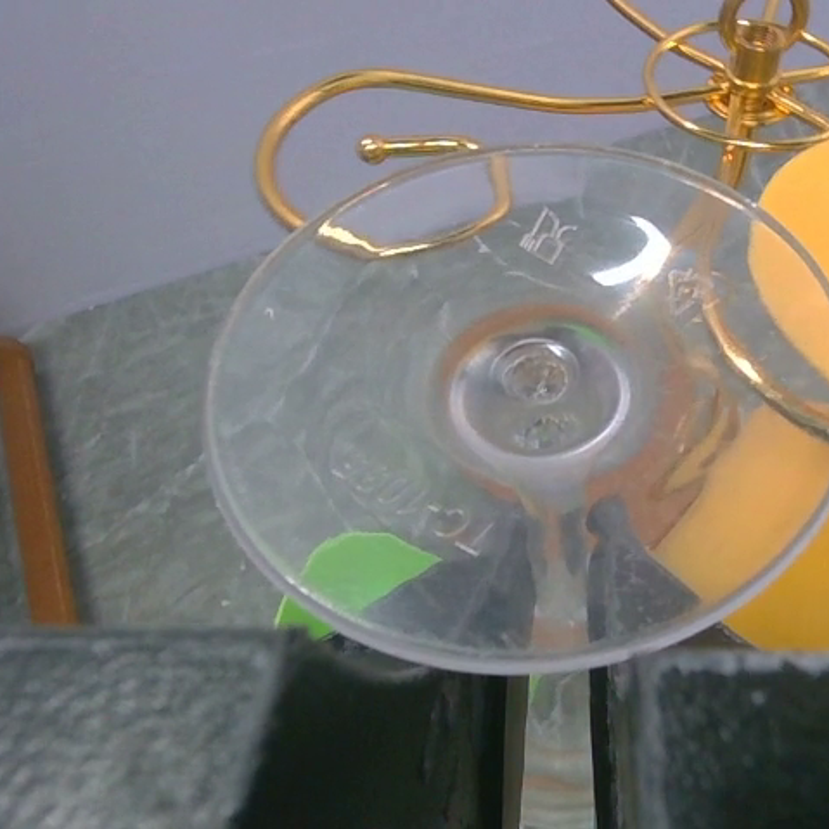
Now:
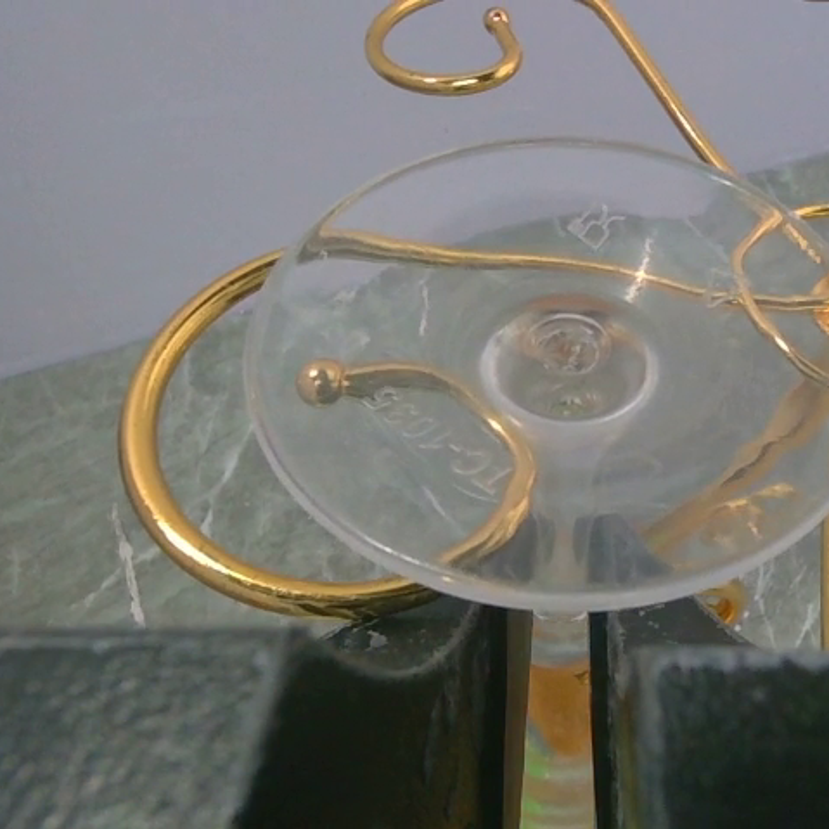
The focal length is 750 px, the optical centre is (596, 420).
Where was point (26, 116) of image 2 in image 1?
[123, 67]
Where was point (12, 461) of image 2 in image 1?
[127, 363]
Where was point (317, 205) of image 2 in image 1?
hidden
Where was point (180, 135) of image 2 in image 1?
[245, 78]
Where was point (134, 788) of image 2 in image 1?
on the gripper
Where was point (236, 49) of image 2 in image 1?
out of view
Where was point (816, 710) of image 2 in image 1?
on the gripper
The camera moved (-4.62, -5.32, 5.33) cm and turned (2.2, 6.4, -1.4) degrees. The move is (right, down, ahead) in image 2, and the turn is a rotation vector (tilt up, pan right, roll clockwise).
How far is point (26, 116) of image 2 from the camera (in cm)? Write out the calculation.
Same point in image 1: (123, 67)
Lens distortion: too large to triangulate
Depth by eye: about 36.4 cm
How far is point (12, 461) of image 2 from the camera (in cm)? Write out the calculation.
Same point in image 1: (127, 363)
Lens distortion: too large to triangulate
Depth by eye: about 43.3 cm
